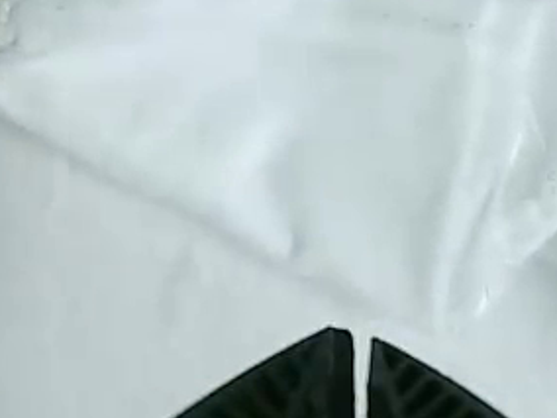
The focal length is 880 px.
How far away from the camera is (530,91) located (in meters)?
0.228

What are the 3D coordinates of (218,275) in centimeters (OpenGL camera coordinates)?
(-1.6, -1.8, -24.1)

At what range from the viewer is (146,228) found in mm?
239

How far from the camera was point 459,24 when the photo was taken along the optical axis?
225mm

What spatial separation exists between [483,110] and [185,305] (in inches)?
3.75

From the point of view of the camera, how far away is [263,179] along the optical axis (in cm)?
23.5

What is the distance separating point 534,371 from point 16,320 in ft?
0.465

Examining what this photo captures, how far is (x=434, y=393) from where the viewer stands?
0.114m

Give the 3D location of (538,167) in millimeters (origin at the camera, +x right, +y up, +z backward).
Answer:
(70, 11, -232)

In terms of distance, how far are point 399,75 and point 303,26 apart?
27 mm

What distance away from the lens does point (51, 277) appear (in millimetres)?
243

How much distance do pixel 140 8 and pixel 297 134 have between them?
0.049m

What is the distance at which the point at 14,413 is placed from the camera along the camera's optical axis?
9.88 inches

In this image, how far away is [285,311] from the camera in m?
0.243

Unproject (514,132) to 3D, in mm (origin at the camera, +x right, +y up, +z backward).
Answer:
(63, 21, -230)

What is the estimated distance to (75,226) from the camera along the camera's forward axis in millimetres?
240

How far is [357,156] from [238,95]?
0.034 meters

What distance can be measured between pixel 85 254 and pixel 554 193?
0.126 meters
